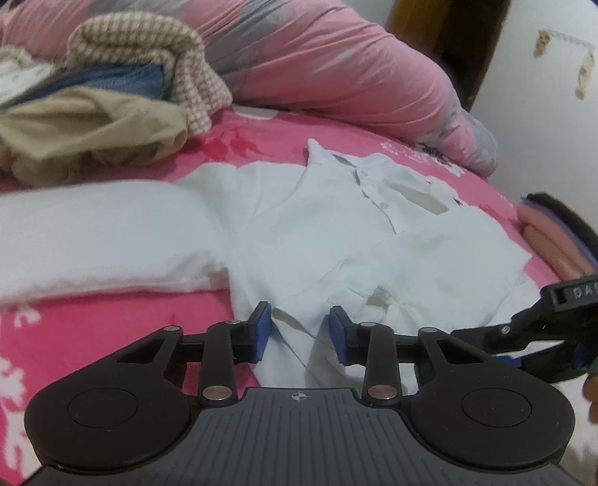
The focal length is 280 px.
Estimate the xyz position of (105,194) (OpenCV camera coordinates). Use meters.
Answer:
(-0.161, -0.042, 0.188)

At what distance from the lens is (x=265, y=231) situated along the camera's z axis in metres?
0.211

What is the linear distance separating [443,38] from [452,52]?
0.740 feet

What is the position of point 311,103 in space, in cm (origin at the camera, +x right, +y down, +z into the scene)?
(2.3, -31.0, 55.5)

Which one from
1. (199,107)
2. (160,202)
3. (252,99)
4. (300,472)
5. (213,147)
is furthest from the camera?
(252,99)

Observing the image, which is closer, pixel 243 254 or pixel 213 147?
pixel 243 254

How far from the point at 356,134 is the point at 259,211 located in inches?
17.85

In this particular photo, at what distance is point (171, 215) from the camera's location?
19.6cm

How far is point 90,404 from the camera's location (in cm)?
4.5

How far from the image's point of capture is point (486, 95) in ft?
4.907

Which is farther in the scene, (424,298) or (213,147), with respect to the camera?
(213,147)

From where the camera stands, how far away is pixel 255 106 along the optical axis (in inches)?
21.22

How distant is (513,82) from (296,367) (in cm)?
218.0

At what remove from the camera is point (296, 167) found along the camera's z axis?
0.328 meters

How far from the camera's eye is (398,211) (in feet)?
1.089

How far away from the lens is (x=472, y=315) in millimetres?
209

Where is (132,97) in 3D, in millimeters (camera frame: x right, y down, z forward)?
(-151, -134, 192)

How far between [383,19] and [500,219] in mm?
2176

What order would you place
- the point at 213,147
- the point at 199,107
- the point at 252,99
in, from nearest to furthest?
1. the point at 199,107
2. the point at 213,147
3. the point at 252,99

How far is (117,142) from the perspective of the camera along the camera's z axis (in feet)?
0.630

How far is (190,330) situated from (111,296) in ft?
0.168

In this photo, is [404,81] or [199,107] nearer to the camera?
[199,107]

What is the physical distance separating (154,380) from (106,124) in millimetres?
226
